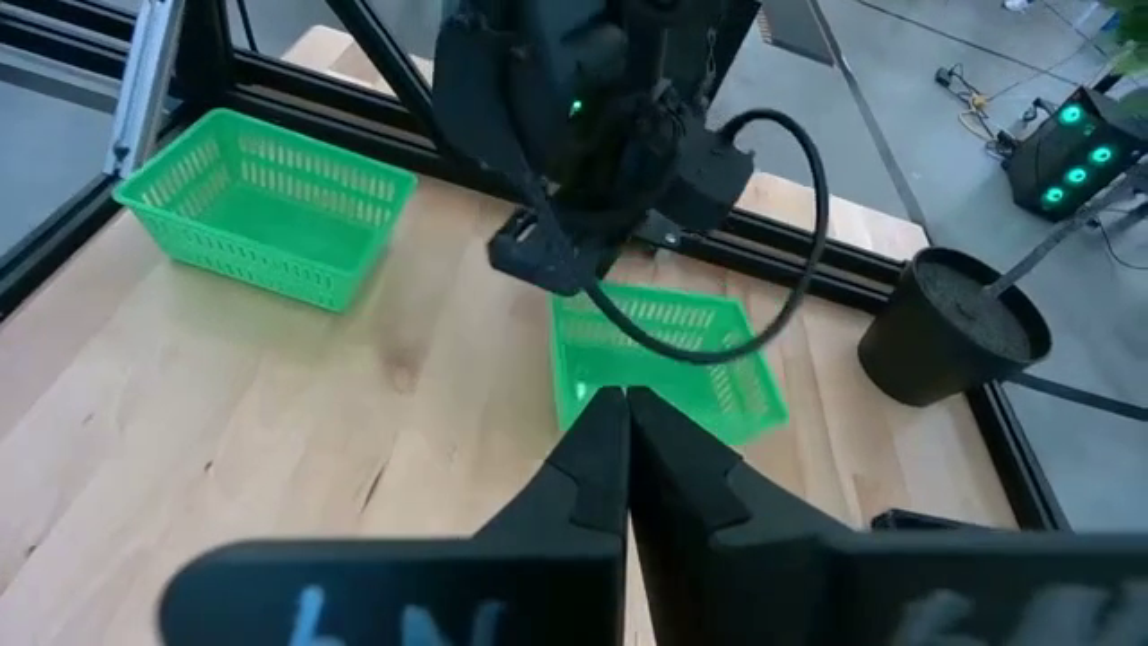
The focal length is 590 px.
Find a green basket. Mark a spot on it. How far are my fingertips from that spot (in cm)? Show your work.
Where the fingertips would meet: pixel (627, 421), depth ~ 10.9 cm
Green basket: pixel (260, 205), depth ~ 44.2 cm
Ahead = object depth - fingertip depth = 44.2 - 10.9 = 33.3 cm
Right of the fingertips ~ -24.6 cm
Down from the fingertips ~ -10.7 cm
Total distance = sqrt(ahead**2 + right**2 + down**2) = sqrt(33.3**2 + (-24.6)**2 + (-10.7)**2) = 42.8 cm
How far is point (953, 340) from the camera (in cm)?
44.1
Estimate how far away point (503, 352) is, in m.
0.42
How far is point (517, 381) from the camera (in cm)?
41.3
